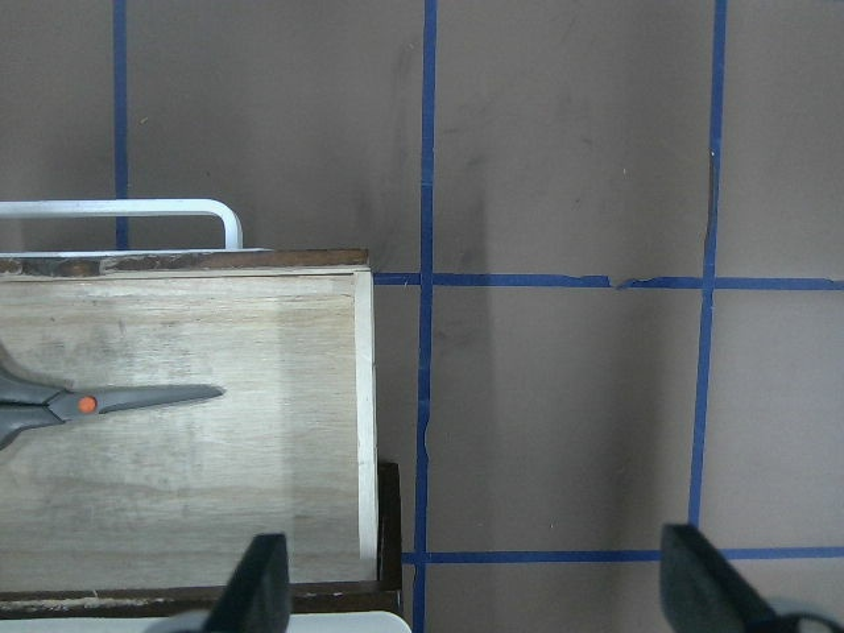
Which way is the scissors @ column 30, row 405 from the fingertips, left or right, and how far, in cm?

Should be 26.0 cm left.

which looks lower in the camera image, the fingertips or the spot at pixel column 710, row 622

The spot at pixel column 710, row 622 is lower in the camera image.

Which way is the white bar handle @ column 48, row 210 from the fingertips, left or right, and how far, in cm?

Should be 23.1 cm left.

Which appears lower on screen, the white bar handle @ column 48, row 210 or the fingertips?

In the photo, the fingertips appear lower than the white bar handle @ column 48, row 210.

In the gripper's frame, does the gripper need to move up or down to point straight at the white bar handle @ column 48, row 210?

Shift up.

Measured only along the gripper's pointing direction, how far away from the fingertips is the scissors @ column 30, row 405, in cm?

Approximately 22.1 cm.

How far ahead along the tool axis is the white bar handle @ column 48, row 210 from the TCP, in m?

About 0.203 m, forward only.

